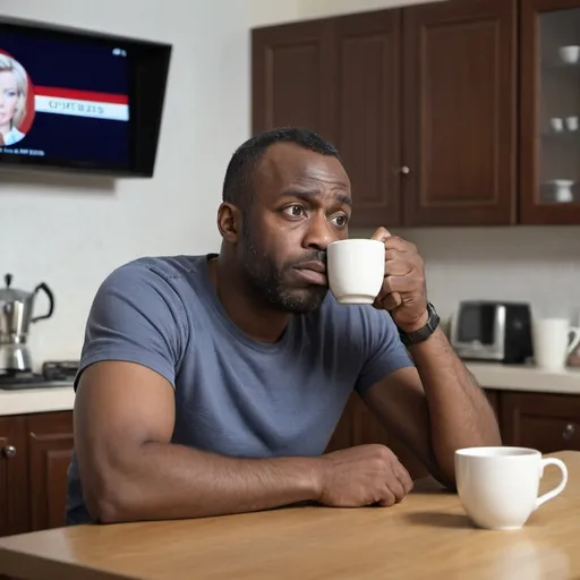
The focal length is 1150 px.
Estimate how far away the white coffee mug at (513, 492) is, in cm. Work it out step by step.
Opposite edges: (455, 481), (567, 481)
True span ≈ 13.9 cm
Apparent span = 567 - 455 = 112 px
Distance from the camera = focal length · true span / apparent span = 1150 · 13.9 / 112 = 142.7 cm
